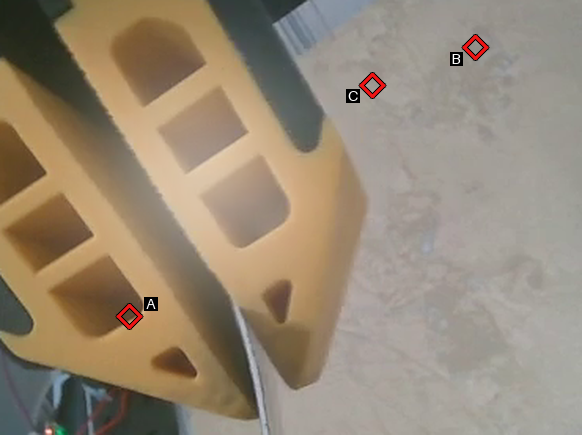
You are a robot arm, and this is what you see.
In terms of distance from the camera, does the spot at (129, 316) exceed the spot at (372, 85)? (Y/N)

N

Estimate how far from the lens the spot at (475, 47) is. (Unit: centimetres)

53.9 cm

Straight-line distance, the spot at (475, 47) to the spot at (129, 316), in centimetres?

50.1 cm

